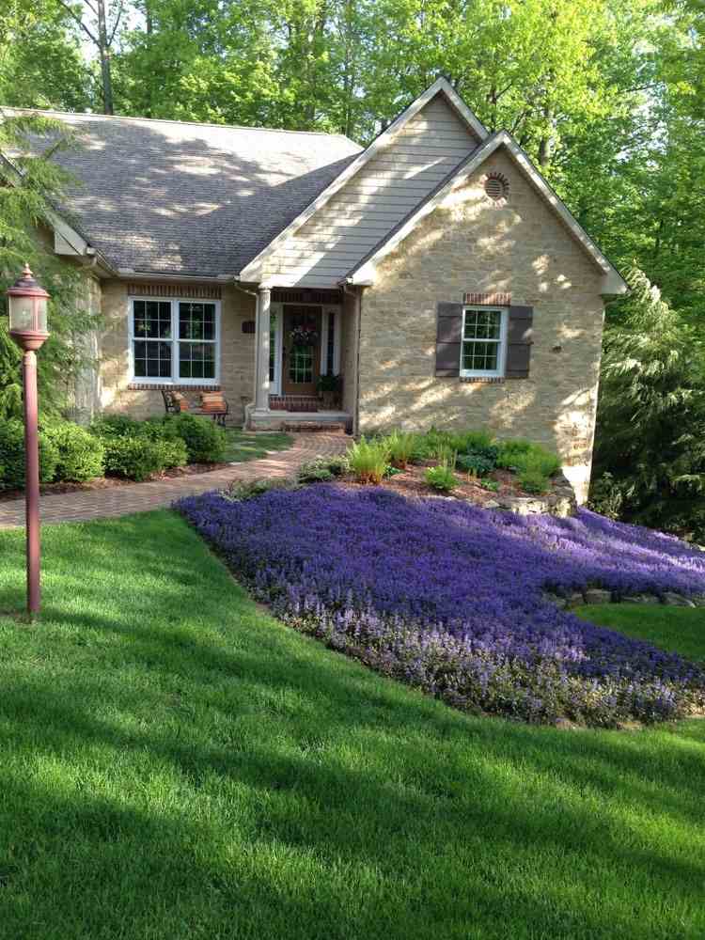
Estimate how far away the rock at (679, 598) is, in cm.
894.5
